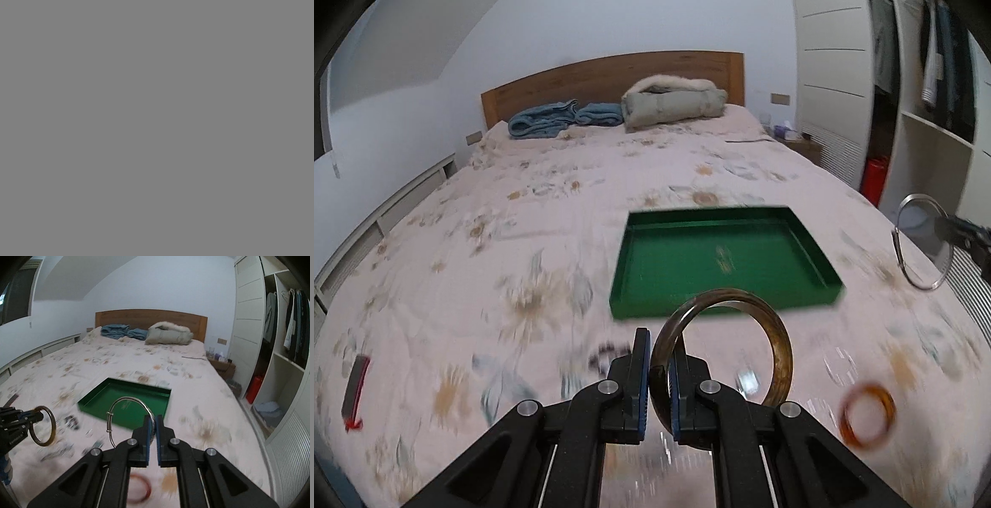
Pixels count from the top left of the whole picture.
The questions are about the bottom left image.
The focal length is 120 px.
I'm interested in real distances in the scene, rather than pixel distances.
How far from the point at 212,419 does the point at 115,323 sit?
1.96 metres

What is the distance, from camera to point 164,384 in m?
0.57

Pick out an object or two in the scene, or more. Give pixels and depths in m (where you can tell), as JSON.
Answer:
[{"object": "brown bangle", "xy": [52, 424]}, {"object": "silver bangle", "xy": [116, 405]}, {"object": "tray", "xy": [93, 399], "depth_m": 0.431}, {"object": "red bangle", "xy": [148, 489]}, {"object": "bed", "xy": [194, 376], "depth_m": 0.696}]

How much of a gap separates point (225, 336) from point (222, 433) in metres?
1.82

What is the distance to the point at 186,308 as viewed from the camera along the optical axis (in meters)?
1.45

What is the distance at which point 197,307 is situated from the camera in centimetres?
140.9

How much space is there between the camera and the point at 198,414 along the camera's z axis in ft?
1.30

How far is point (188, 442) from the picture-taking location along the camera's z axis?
297 millimetres

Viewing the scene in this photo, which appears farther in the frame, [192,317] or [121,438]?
[192,317]

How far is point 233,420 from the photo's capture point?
14.61 inches

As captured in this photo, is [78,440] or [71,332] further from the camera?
[71,332]

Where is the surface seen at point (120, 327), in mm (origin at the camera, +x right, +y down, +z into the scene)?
(-458, -811, 1445)

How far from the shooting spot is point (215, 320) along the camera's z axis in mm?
1454

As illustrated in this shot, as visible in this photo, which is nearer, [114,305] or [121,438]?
[121,438]

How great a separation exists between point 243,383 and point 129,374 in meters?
1.37

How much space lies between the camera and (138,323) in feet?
5.45

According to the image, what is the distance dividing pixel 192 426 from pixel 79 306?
8.688ft

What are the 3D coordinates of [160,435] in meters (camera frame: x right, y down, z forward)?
(0.005, 0.039, 0.089)
